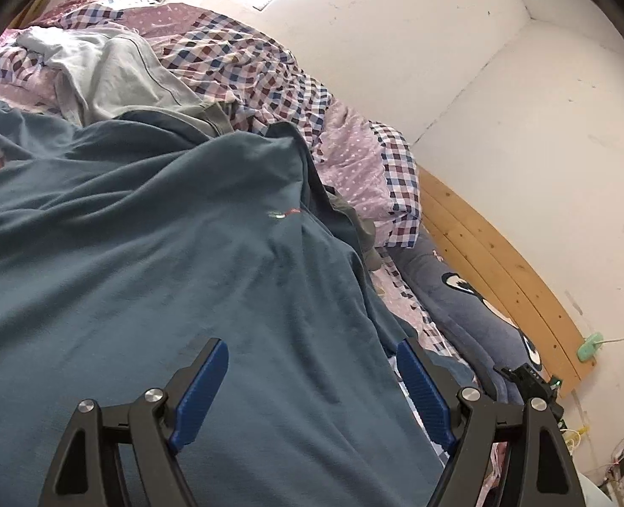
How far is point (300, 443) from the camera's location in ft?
0.444

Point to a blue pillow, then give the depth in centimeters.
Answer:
(463,305), 65.5 centimeters

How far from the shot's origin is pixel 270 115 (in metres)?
0.590

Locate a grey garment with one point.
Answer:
(120, 81)

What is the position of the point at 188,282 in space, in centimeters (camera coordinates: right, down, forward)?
(-10.1, 2.2, 19.5)

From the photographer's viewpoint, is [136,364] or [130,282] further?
[130,282]

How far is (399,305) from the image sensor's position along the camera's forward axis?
577mm

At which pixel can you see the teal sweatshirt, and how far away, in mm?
[154,284], 169 mm

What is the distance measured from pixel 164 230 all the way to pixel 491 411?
253mm

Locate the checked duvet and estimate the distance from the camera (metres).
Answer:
(247,76), 0.574 metres

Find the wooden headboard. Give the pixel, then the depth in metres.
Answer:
(497, 271), 0.845 metres

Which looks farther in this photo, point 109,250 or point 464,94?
point 464,94

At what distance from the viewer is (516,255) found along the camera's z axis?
0.802 meters

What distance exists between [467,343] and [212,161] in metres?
0.692

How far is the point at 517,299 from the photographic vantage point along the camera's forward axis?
74.9 cm

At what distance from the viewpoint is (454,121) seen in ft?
4.092

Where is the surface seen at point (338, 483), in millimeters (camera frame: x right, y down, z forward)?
(19, 155, 125)

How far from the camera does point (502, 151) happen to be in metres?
0.994

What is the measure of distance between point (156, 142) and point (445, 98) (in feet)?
5.460

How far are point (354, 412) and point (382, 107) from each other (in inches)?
56.55

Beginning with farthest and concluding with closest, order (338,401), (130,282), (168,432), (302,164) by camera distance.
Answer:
(302,164), (338,401), (130,282), (168,432)

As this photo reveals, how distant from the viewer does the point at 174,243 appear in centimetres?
20.8
